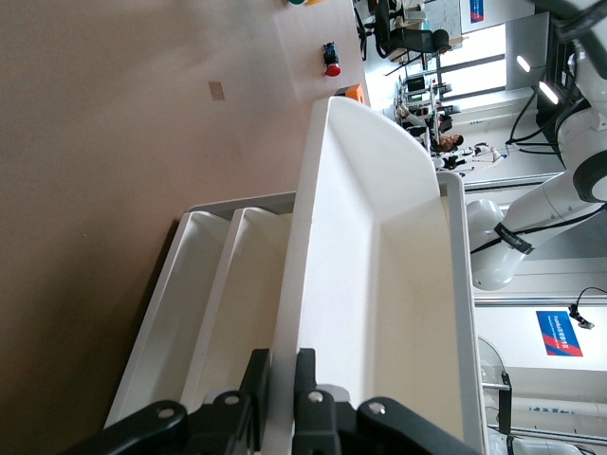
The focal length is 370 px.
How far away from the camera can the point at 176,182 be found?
0.394 m

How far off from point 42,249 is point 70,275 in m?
0.029

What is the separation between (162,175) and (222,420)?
0.317 metres

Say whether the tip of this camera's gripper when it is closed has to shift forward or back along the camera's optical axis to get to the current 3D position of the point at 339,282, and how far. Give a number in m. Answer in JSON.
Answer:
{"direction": "forward", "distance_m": 0.085}

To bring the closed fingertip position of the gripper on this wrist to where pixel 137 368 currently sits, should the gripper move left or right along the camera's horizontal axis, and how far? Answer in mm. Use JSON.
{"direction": "left", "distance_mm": 133}

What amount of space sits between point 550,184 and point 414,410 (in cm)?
64.5

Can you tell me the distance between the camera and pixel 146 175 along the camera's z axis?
0.356 metres

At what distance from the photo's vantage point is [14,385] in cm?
23.9

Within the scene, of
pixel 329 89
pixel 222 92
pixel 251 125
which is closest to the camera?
pixel 222 92

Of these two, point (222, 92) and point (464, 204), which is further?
point (222, 92)

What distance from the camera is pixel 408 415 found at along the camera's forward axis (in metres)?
0.106

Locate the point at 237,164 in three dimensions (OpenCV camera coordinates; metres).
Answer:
(-0.095, -0.092, 0.506)

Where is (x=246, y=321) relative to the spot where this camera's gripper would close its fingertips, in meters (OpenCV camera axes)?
(-0.045, 0.021, 0.174)

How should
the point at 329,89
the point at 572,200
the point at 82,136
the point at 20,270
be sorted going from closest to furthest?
the point at 20,270 < the point at 82,136 < the point at 572,200 < the point at 329,89

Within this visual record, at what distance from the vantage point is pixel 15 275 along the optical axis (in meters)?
0.244

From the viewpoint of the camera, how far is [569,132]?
25.01 inches

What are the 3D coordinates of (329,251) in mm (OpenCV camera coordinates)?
(15, 13, 245)

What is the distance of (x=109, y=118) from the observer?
1.055ft

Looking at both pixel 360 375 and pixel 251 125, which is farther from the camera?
pixel 251 125

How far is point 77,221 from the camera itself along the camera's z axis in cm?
28.7

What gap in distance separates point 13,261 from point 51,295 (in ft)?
0.116

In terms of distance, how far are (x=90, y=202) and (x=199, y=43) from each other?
0.261 m

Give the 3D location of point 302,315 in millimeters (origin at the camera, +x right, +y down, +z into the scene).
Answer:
(-2, 35, 155)

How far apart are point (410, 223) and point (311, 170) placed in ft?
0.485

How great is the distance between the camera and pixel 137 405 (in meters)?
0.305

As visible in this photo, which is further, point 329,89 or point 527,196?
point 329,89

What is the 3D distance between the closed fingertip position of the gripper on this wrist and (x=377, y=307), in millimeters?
149
